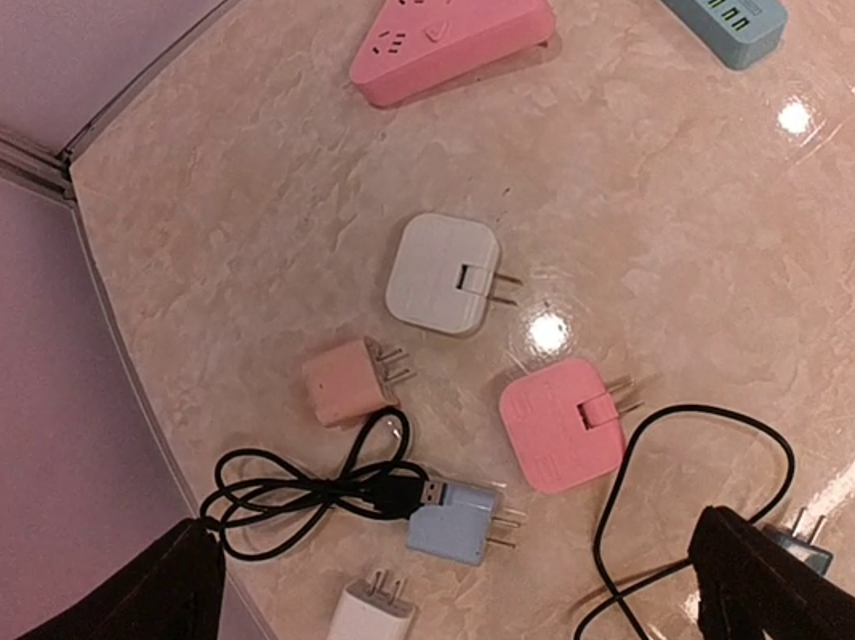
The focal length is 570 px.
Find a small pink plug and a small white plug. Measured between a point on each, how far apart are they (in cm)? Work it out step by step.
Small pink plug: pixel (351, 378), depth ≈ 31.0 cm
Small white plug: pixel (372, 618), depth ≈ 27.7 cm
Difference in the image plane ≈ 13.7 cm
Depth difference = 31.0 - 27.7 = 3.3 cm
Straight-line distance = sqrt(difference in the image plane^2 + depth difference^2) = sqrt(13.7^2 + 3.3^2) = 14.1 cm
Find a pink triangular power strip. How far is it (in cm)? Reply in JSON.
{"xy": [461, 10], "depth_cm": 32.9}
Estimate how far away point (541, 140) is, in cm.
34.0
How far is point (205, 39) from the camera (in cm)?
44.3
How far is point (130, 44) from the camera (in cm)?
44.4
